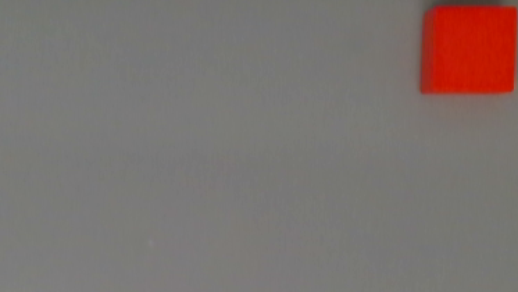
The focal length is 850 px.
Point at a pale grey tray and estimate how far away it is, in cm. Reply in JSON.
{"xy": [118, 198], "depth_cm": 46.4}
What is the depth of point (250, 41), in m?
0.461
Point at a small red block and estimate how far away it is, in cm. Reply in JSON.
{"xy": [470, 49], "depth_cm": 44.7}
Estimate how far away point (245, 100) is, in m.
0.464
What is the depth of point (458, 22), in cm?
44.6
